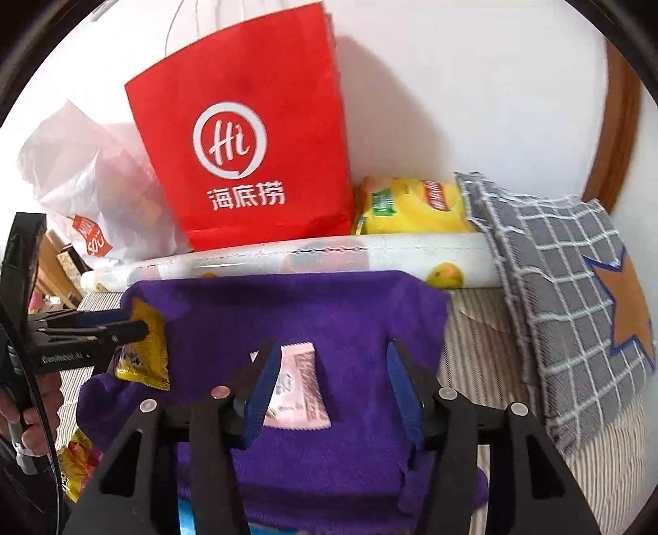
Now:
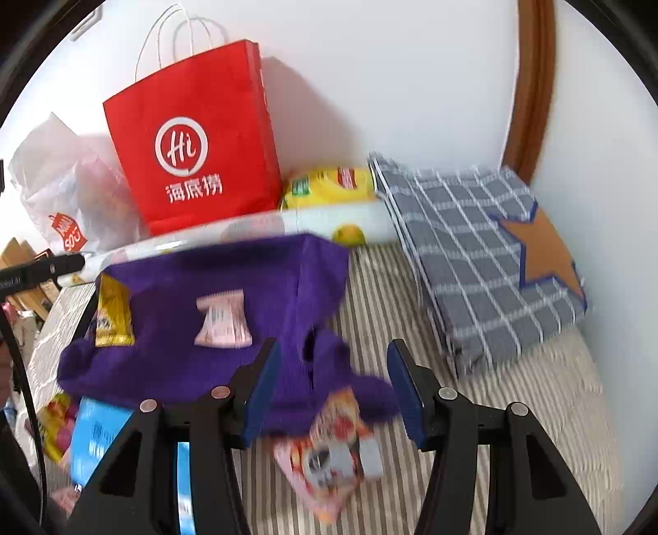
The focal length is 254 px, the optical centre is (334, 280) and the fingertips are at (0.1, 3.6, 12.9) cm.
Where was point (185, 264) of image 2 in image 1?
[235, 295]
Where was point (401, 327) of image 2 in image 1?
[499, 402]
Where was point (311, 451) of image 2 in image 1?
out of view
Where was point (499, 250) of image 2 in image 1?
[594, 304]
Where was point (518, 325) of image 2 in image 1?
[605, 399]
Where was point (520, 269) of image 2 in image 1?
[610, 329]
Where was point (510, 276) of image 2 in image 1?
[602, 339]
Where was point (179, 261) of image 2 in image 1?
[226, 289]
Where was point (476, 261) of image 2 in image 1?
[576, 319]
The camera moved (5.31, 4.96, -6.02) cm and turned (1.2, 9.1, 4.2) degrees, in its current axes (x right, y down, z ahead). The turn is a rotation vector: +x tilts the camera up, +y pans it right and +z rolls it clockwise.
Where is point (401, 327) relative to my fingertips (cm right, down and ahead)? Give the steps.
Same point in image 1: (499, 402)
Lens distortion: too large to triangulate
Depth by eye ≈ 24.1 cm
Right of the camera ≈ 6.6 cm
Down from the camera ≈ 4.6 cm
Offset = (right, down, depth) − fingertips = (6.6, 4.6, 24.1) − (0.1, 3.6, 12.9) = (6.5, 1.0, 11.2) cm
Between the fingers? no
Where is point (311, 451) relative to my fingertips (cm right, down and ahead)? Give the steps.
Same point in image 1: out of view, so can't triangulate
Depth by eye ≈ 11.5 cm
Right of the camera ≈ -1.2 cm
Down from the camera ≈ 9.3 cm
Offset = (right, down, depth) − fingertips = (-1.2, 9.3, 11.5) − (0.1, 3.6, 12.9) = (-1.3, 5.7, -1.4) cm
Between the fingers? no
